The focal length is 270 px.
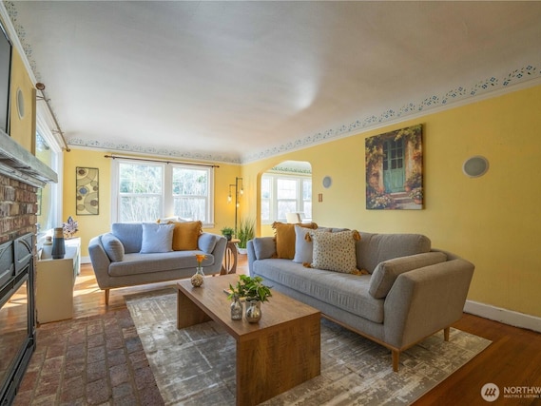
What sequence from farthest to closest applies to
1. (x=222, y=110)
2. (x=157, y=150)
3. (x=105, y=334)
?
1. (x=157, y=150)
2. (x=222, y=110)
3. (x=105, y=334)

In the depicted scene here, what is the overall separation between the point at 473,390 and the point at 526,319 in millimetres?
1302

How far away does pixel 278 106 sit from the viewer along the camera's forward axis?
3.35m

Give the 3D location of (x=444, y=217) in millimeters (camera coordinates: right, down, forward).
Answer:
(1845, 152, 2904)

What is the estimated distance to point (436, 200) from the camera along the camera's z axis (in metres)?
2.96

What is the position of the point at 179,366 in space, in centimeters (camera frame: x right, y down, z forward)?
(-60, 108, 176)

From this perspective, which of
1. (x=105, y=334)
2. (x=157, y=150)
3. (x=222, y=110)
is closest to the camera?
(x=105, y=334)

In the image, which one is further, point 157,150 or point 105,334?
point 157,150

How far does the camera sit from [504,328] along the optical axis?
2.42 meters

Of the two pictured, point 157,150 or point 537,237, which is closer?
point 537,237

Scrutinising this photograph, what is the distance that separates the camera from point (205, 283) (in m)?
2.34

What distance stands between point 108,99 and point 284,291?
292cm

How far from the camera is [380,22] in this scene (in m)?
1.82

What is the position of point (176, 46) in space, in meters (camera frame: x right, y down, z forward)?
(-0.73, -1.22, 2.07)

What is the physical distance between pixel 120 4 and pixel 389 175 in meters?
3.06

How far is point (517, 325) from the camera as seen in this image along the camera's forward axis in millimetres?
2437

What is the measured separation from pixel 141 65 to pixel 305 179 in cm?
591

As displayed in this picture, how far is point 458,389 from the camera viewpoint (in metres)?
1.61

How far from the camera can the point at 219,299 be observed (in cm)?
197

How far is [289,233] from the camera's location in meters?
3.25

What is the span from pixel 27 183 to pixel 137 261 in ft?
4.94

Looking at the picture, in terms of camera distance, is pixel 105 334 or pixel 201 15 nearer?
pixel 201 15

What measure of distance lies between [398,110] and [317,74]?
4.36ft
